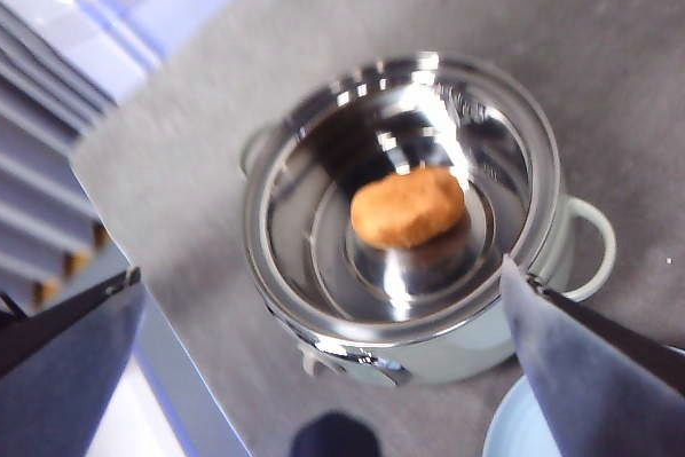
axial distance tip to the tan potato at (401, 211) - 10 in
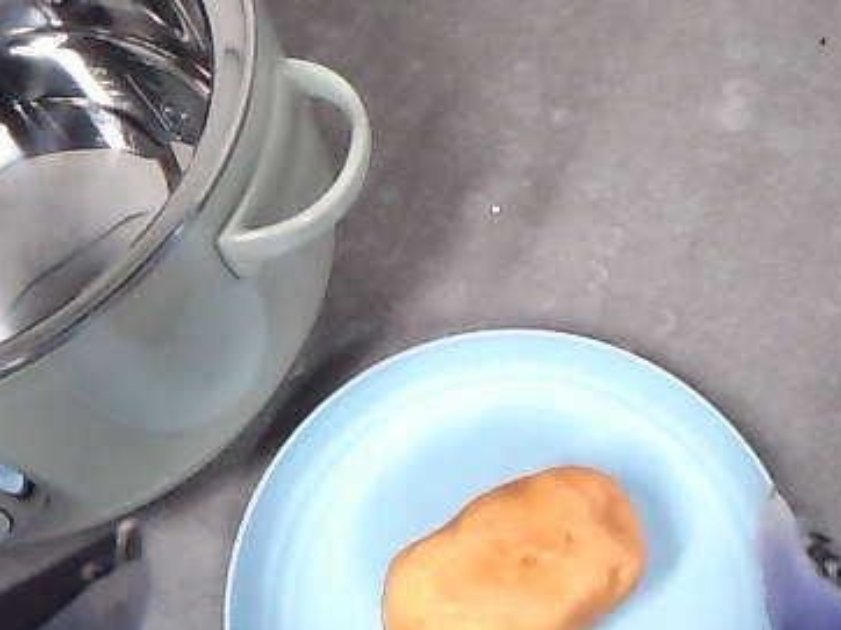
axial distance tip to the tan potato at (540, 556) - 7 in
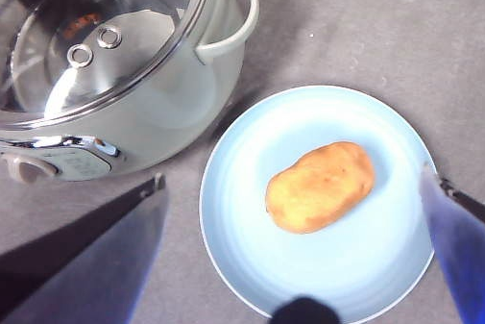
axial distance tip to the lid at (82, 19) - 13 in
